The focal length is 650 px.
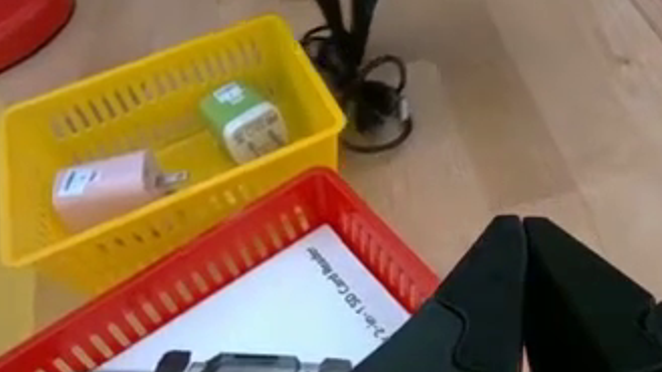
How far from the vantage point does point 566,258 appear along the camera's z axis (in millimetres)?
83

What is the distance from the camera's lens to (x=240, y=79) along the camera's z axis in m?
0.39

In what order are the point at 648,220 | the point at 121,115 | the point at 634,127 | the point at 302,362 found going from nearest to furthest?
1. the point at 302,362
2. the point at 648,220
3. the point at 634,127
4. the point at 121,115

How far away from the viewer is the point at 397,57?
0.40 metres

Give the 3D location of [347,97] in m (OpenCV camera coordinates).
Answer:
(0.011, -0.053, 0.393)

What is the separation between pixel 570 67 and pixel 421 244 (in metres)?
0.15

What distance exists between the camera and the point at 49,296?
343 millimetres

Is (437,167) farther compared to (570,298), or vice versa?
(437,167)

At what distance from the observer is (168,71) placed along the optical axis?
0.38 metres

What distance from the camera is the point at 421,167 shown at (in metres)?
0.35

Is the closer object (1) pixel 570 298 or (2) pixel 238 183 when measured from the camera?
(1) pixel 570 298

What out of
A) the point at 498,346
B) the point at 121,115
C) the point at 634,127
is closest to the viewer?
the point at 498,346

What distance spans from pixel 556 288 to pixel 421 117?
304mm

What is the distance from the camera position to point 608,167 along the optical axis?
32.0 centimetres

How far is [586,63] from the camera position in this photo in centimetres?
37.5

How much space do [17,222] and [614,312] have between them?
0.29 metres

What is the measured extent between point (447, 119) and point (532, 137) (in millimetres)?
50

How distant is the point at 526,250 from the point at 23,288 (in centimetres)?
29.3

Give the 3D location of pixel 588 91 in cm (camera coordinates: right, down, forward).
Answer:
(15.0, -5.5, 35.9)

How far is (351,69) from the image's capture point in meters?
0.40

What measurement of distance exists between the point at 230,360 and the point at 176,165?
152mm

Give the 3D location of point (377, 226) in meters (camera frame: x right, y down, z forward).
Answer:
(0.019, 0.016, 0.265)
